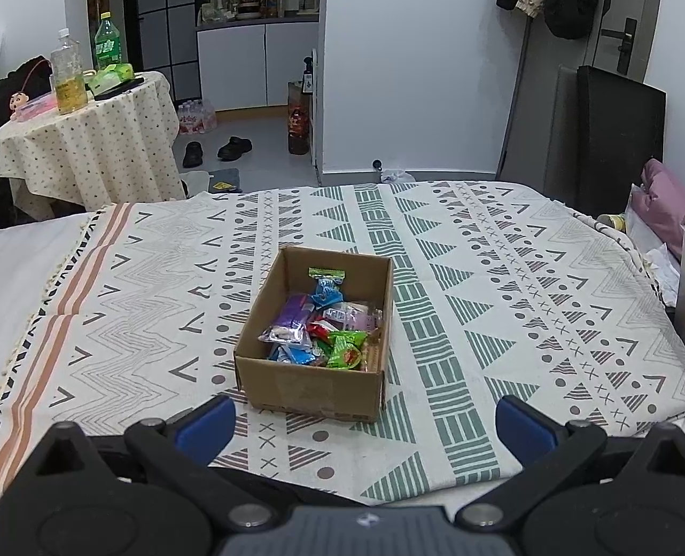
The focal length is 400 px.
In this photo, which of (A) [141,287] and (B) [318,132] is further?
(B) [318,132]

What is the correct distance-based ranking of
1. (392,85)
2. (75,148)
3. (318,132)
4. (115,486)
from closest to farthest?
(115,486)
(75,148)
(392,85)
(318,132)

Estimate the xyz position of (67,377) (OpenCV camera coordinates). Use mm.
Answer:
(-405, 137, 466)

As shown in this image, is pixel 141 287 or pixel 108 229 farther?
pixel 108 229

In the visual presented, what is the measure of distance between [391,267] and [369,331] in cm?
8.8

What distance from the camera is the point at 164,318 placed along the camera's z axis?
566 millimetres

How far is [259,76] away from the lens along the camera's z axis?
101.06 inches

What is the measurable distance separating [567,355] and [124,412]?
2.019ft

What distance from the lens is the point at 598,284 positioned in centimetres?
62.6

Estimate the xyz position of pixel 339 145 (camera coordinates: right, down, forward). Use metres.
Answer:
(-0.019, -0.623, 1.791)

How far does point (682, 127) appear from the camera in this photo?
30.12 inches

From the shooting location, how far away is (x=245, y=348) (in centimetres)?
41.6

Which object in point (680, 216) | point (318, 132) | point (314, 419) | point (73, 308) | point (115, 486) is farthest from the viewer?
point (318, 132)

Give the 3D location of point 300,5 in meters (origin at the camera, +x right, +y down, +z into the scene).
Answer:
(-0.362, -2.164, 2.594)

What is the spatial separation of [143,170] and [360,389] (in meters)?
0.899

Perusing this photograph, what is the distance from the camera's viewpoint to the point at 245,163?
2.110 metres

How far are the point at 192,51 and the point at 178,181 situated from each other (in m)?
2.410

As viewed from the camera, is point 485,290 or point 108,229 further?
point 108,229

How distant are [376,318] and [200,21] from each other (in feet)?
9.915

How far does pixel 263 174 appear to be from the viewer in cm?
199.5

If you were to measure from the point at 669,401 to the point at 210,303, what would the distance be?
71.8 cm

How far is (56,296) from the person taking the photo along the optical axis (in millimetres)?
606

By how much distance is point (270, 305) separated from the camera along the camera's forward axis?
0.499 meters
